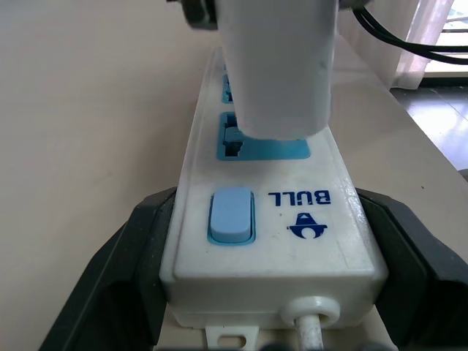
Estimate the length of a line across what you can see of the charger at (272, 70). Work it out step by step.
Physical span ≈ 2.2 cm
Opposite edges: (227, 70), (332, 70)
Apparent span = 332 - 227 = 105 px
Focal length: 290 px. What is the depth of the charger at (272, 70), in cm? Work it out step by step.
Depth = focal length · physical span / apparent span = 290 · 2.2 / 105 = 6.1 cm
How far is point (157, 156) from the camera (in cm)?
15.2
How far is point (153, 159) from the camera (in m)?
0.151
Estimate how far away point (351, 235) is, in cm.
7.7
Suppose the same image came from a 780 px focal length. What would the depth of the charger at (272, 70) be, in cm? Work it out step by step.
Depth = focal length · physical span / apparent span = 780 · 2.2 / 105 = 16.3 cm
